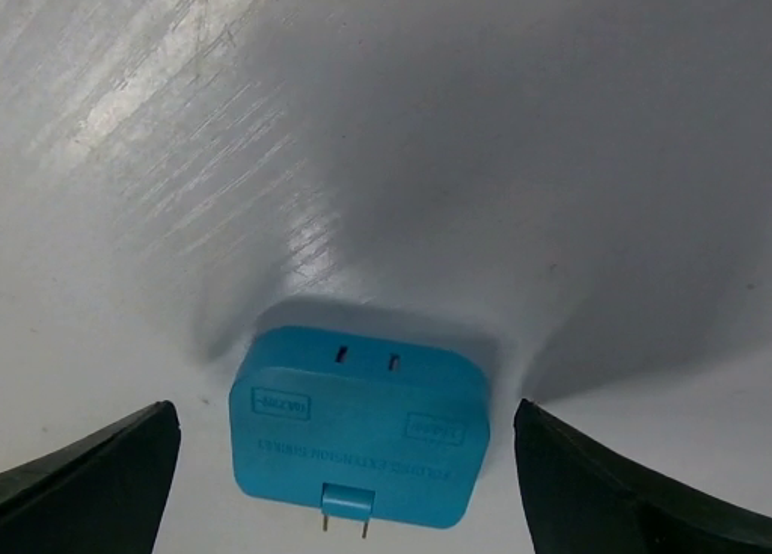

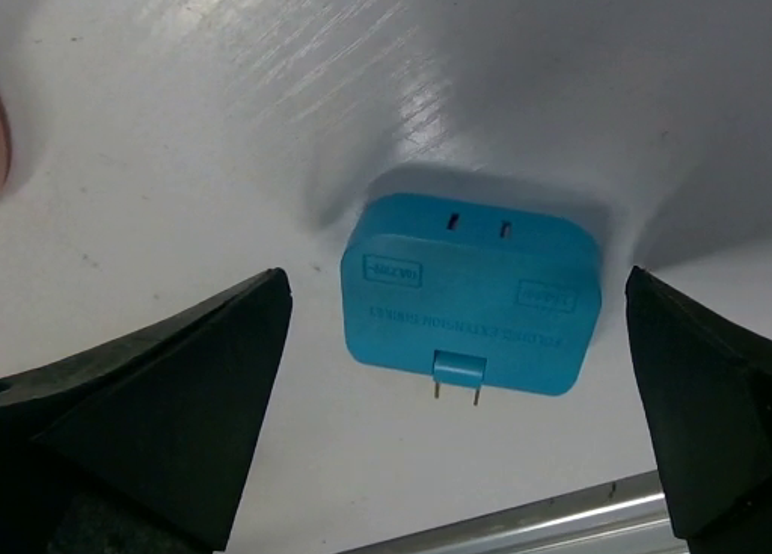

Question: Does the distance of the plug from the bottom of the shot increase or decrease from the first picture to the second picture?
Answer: Increase.

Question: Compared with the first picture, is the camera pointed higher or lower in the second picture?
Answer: Lower.

